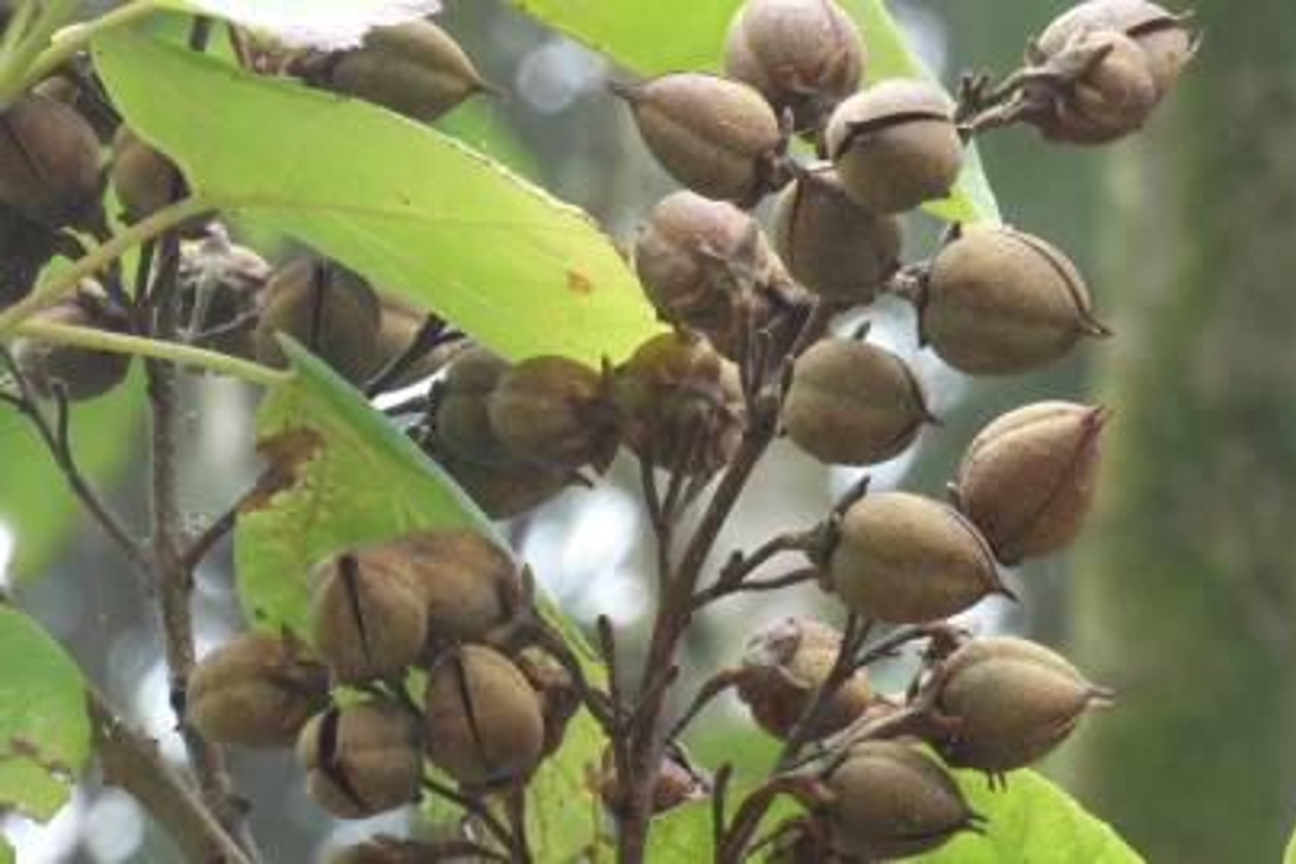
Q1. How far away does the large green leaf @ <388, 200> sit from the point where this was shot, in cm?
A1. About 95 cm

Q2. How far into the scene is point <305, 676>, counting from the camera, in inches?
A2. About 37 in

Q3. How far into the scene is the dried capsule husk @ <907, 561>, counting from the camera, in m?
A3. About 0.91 m

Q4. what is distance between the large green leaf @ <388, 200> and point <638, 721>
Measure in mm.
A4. About 122 mm

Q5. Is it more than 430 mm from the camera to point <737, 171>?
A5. Yes

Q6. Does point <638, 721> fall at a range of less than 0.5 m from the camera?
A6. No

